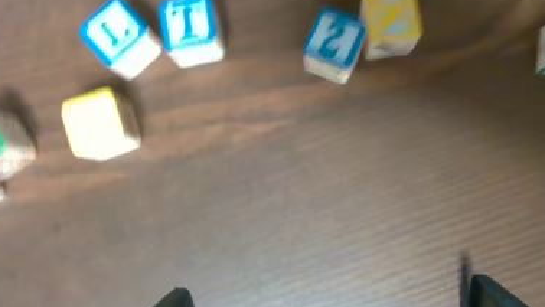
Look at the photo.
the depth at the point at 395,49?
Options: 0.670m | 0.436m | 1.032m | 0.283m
0.283m
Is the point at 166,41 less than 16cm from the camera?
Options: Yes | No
No
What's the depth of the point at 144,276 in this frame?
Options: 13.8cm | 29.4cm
29.4cm
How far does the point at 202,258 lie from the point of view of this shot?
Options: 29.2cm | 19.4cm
29.2cm
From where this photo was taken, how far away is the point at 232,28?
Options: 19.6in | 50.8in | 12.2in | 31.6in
12.2in
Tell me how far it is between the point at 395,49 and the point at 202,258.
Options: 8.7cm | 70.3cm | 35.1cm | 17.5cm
17.5cm
